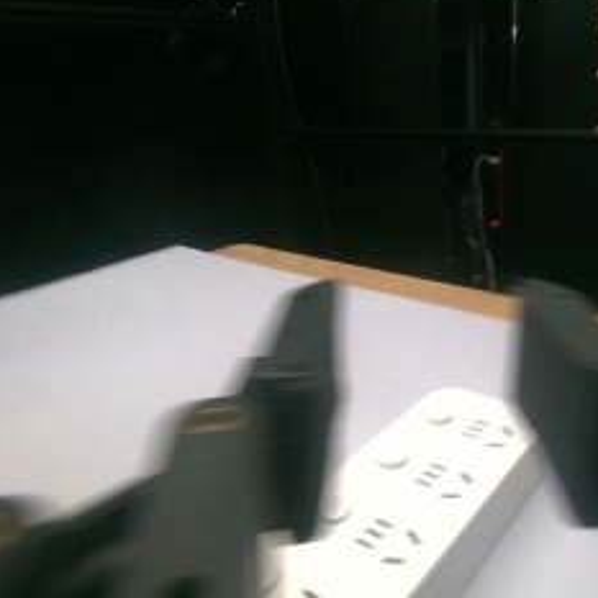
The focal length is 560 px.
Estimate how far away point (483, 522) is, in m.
0.24
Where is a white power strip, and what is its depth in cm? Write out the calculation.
Location: (432, 488)
Edge pixels: (345, 468), (478, 568)
Span in the image = √((478 - 345)² + (568 - 468)²) = 166 px
Real span ≈ 7.4 cm
Distance from the camera = focal length · real span / span in the image = 560 · 7.4 / 166 = 25.0 cm
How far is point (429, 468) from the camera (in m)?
0.27
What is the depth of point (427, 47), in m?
1.63
